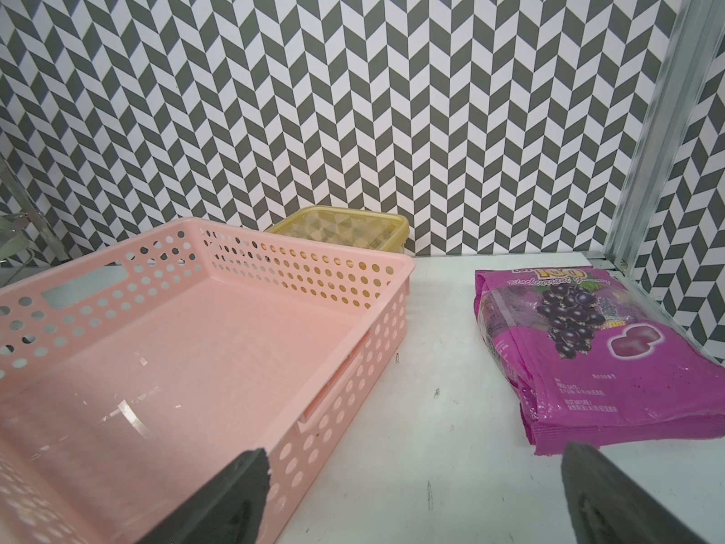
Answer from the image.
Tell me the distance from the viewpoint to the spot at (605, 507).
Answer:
6.2cm.
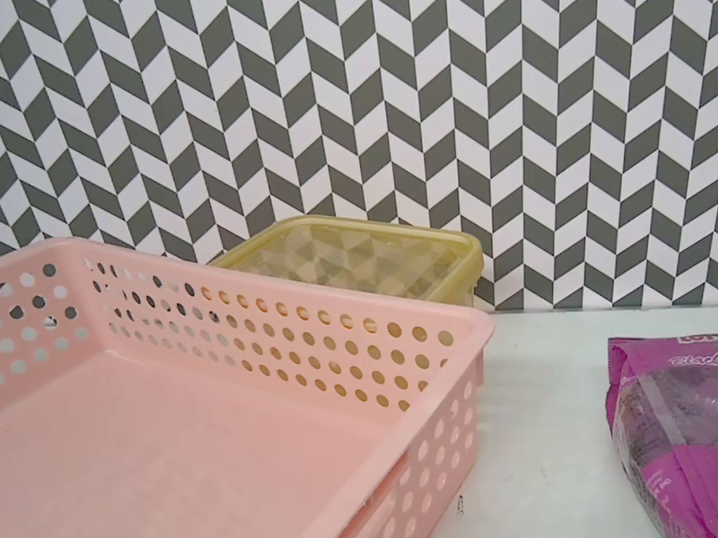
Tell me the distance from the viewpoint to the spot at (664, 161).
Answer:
41.9cm.
